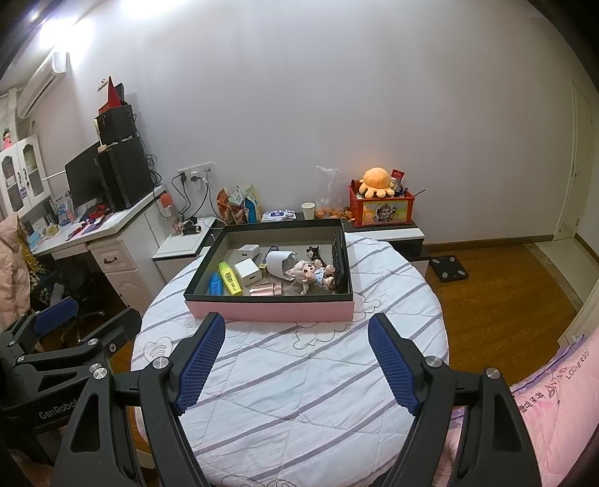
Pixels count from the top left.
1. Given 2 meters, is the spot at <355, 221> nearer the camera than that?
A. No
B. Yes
B.
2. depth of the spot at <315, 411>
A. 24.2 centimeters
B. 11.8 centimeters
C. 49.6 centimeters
A.
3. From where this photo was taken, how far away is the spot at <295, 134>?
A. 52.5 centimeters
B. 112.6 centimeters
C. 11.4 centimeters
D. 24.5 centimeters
B.
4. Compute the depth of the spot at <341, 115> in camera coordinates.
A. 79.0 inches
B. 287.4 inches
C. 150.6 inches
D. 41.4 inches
D.
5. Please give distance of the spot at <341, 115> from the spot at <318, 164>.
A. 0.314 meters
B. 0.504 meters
A.
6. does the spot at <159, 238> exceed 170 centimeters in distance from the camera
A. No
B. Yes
A.
